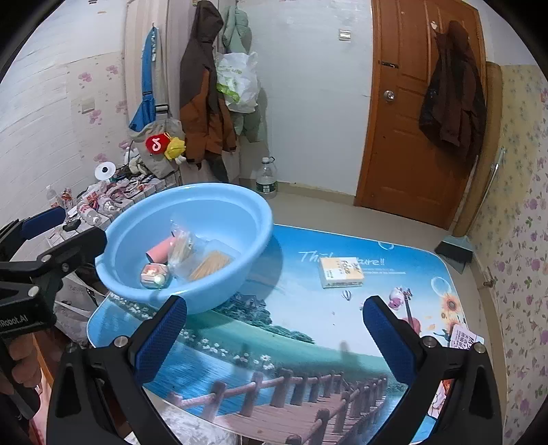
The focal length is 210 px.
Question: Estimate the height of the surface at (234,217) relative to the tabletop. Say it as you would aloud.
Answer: Six centimetres.

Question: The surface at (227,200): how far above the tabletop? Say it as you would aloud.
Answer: Eight centimetres.

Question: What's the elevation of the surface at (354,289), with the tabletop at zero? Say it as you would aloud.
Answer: Zero centimetres.

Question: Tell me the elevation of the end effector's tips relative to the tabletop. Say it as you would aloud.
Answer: Thirteen centimetres.

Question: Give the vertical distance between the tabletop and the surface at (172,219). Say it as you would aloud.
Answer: Five centimetres.

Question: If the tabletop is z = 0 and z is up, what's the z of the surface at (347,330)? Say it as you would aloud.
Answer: Zero centimetres.

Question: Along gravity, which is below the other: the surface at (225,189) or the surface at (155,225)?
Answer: The surface at (155,225).

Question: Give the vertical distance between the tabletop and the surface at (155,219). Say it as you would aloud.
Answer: Six centimetres.

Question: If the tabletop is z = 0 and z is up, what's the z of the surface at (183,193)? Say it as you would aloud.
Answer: Nine centimetres.

